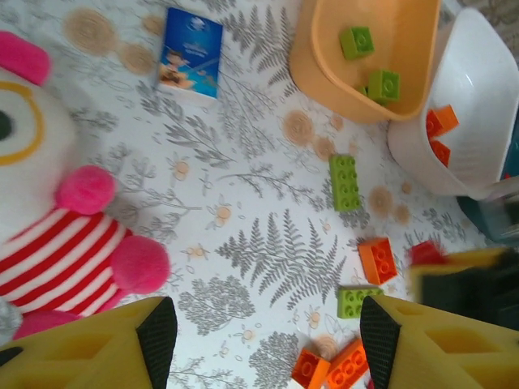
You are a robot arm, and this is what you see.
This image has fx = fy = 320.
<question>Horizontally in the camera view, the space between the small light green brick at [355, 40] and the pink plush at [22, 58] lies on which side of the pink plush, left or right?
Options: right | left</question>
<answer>right</answer>
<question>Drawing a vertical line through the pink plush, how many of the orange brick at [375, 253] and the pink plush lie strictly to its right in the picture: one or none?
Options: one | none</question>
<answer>one</answer>
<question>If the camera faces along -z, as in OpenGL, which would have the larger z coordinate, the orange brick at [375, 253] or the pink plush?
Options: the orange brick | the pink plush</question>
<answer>the pink plush</answer>
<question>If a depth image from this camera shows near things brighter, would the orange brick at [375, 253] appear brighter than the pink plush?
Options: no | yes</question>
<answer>no</answer>
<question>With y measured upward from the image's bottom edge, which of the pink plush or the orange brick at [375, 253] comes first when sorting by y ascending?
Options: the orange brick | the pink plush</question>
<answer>the orange brick</answer>
